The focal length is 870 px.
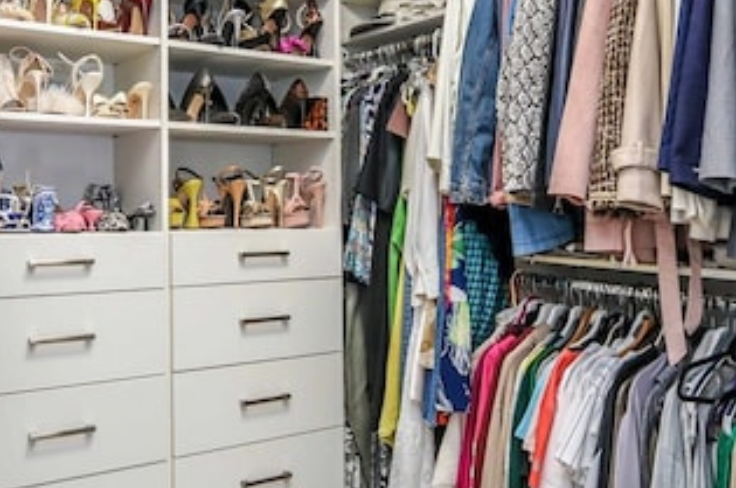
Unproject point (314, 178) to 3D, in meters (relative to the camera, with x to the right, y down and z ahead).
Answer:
(-0.16, -0.19, 2.52)

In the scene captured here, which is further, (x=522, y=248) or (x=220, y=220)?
(x=220, y=220)

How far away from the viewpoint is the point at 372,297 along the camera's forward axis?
8.01ft

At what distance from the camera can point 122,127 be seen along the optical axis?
7.11ft

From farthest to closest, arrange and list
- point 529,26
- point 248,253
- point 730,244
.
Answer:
1. point 248,253
2. point 529,26
3. point 730,244

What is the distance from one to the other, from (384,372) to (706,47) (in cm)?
124

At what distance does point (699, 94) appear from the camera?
1.51 meters

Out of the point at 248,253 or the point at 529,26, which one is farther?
the point at 248,253

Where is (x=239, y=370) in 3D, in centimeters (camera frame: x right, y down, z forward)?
(-35, 34, 228)

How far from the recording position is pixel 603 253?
1802mm

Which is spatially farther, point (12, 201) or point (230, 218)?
point (230, 218)

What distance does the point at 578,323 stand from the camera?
2.02 metres

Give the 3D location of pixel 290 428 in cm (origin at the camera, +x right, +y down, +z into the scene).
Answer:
(-22, 52, 238)

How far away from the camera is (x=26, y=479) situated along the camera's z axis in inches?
74.1

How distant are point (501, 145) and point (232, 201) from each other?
0.84 metres

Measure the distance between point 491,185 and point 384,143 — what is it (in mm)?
523

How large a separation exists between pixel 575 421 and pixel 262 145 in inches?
57.6

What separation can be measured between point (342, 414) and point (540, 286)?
26.7 inches

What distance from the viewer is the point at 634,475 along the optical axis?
5.34 feet

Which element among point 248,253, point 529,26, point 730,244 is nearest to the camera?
point 730,244

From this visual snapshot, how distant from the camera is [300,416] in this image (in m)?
2.40

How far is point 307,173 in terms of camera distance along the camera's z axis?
254 cm

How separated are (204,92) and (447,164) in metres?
0.74
